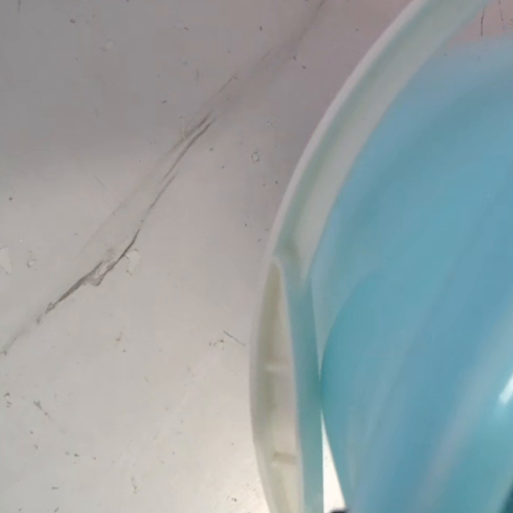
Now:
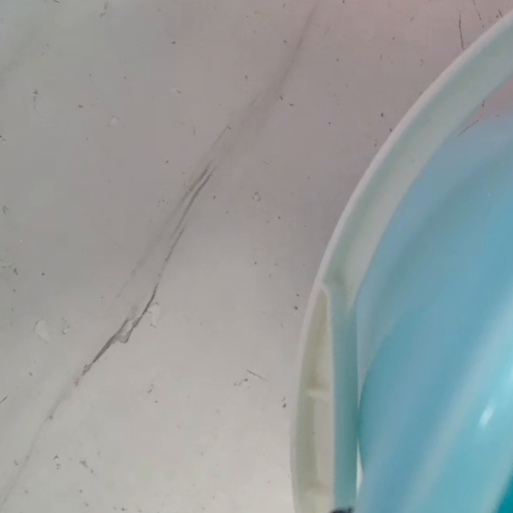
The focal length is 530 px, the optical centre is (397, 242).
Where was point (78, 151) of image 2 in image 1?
[64, 70]
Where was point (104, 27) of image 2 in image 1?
out of view
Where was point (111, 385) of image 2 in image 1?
[77, 327]
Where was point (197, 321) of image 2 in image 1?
[177, 275]
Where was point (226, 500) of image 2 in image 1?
[187, 456]
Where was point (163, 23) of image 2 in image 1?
out of view
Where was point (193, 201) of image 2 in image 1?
[188, 149]
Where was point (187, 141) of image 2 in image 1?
[188, 84]
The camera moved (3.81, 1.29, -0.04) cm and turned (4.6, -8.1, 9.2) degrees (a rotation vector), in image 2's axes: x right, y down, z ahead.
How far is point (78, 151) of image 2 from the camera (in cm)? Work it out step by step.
In image 1: (64, 70)
Lens distortion: small, but non-square pixels can throw off triangulation
Estimated depth ≈ 28.2 cm
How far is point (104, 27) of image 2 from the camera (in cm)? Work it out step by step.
In image 1: out of view, so can't triangulate
Estimated depth ≈ 28.9 cm
